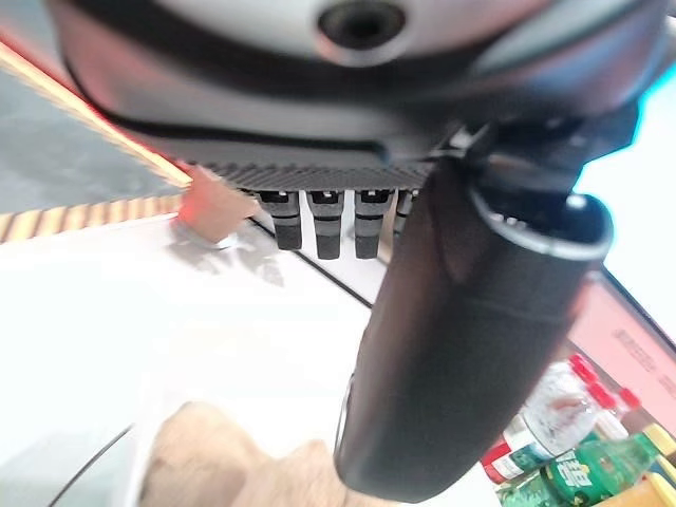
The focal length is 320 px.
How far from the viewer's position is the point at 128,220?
0.90m

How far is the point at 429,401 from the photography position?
0.08 meters

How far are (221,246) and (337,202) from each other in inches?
41.74

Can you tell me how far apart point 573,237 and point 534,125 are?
2.2 cm

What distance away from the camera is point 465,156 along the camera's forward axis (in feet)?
0.21

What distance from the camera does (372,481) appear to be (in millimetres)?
103

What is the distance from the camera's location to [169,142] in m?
0.06

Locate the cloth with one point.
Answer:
[233,476]

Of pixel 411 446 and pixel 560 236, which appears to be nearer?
pixel 560 236

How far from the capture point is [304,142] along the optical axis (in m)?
0.06

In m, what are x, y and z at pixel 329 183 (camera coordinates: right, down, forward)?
(-0.006, -0.021, 0.082)

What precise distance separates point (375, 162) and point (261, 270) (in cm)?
113.5

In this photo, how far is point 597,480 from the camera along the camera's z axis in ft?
1.22

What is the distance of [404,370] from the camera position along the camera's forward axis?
0.08m

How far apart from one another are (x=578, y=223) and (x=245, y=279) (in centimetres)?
106.8

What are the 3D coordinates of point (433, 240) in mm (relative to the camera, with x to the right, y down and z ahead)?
(17, -6, 68)

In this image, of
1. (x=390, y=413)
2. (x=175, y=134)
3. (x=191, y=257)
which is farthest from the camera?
(x=191, y=257)

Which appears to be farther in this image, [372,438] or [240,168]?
[372,438]
